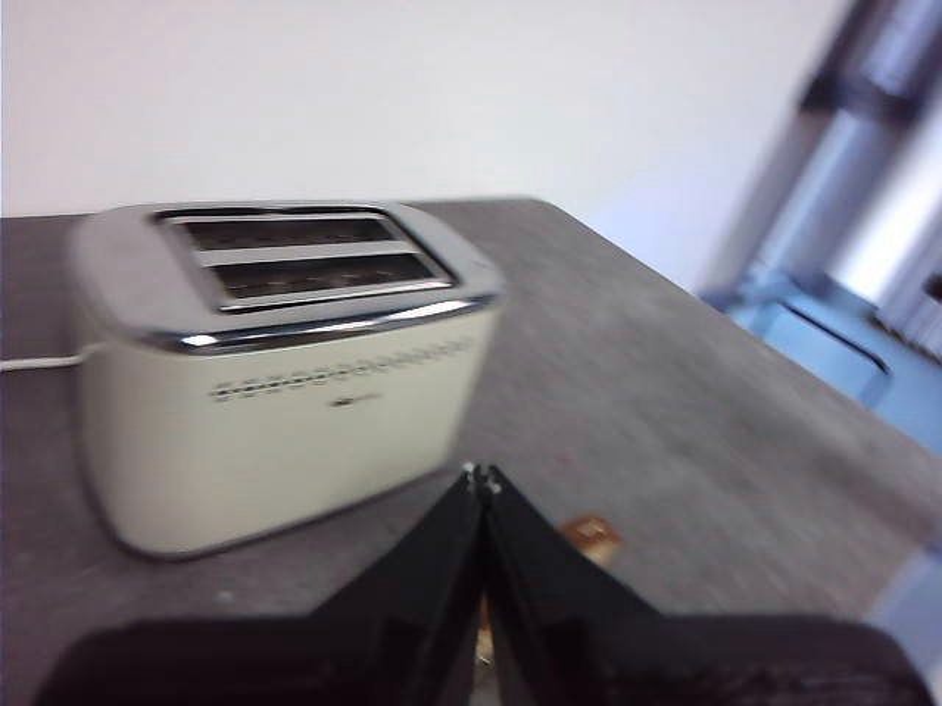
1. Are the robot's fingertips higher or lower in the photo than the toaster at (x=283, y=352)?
Lower.
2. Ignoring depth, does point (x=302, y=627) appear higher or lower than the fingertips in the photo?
Lower.
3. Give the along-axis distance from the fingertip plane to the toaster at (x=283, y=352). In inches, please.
About 8 in.
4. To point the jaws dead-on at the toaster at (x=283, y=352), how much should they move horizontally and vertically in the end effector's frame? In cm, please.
Left: 10 cm and down: 5 cm.
